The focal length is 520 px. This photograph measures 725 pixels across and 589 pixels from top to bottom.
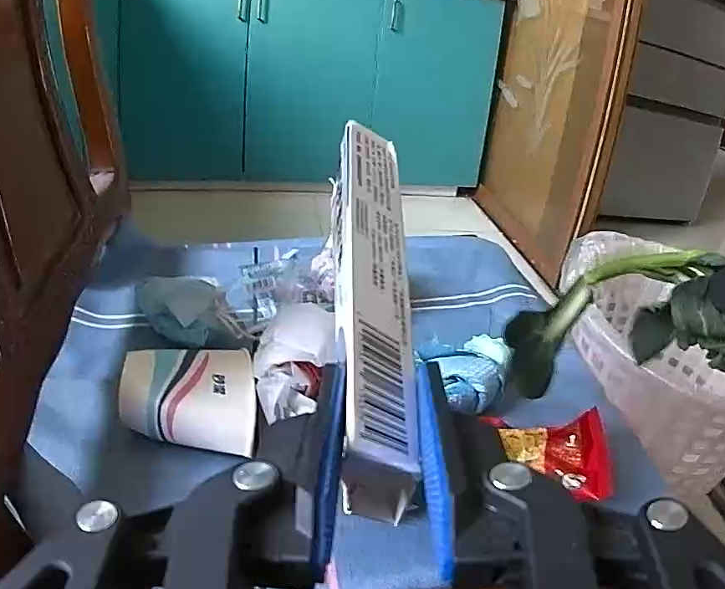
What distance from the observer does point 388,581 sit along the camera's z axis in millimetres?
235

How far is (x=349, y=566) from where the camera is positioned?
0.245m

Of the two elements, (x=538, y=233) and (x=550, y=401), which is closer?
(x=550, y=401)

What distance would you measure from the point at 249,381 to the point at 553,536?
10.92 inches

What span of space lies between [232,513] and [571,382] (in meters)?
0.361

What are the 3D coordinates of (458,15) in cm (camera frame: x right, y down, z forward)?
(31.2, -90.6, 148.1)

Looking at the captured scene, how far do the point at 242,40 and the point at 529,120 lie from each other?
924mm

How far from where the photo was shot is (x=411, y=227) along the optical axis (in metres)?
1.628

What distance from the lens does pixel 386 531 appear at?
0.883 ft

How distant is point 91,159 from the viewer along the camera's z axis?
43.1cm

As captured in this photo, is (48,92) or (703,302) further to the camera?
(48,92)

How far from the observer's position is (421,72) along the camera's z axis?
157.3cm

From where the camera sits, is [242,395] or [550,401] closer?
[242,395]

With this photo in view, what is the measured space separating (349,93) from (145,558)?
5.443ft

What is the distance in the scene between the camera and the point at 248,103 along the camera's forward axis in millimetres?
1532

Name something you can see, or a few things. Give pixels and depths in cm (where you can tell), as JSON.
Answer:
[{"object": "white basket", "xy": [692, 407], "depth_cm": 31.2}, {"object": "stalk", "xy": [616, 271]}, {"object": "white medicine box", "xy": [380, 299], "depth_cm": 13.5}, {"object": "red snack wrapper", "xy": [553, 448], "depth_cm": 29.1}]

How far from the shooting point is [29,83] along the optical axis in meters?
0.273

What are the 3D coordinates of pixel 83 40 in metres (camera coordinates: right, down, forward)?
(-0.252, -0.219, 0.367)
